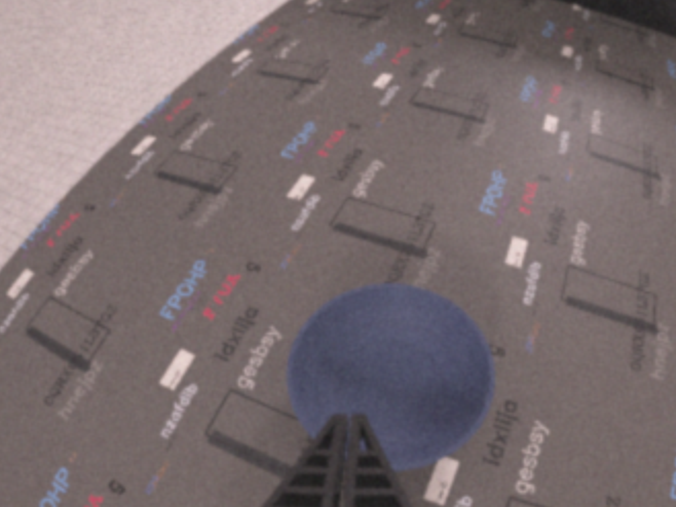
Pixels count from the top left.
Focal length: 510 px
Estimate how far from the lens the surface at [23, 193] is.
The camera is 136.2 cm from the surface at [23, 193].
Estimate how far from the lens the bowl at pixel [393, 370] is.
The camera is 28.9 cm from the bowl at pixel [393, 370].
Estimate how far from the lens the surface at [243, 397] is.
The camera is 28.8 cm from the surface at [243, 397].
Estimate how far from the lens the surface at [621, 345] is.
The camera is 29.0 cm from the surface at [621, 345].
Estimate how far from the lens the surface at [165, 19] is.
The camera is 206.3 cm from the surface at [165, 19].
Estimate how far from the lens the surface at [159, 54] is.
The camera is 183.1 cm from the surface at [159, 54].
